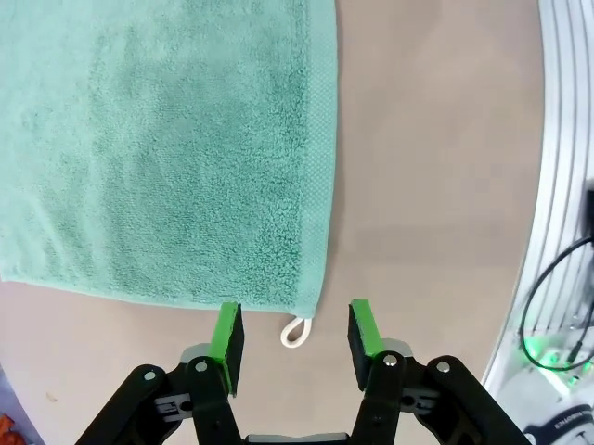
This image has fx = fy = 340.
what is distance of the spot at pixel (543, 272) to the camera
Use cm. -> 37
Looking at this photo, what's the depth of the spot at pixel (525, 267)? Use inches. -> 15
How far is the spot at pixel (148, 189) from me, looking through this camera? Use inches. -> 9
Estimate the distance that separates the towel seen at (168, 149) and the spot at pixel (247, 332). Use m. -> 0.15
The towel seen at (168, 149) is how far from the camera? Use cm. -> 22
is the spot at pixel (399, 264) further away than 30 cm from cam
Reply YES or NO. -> NO
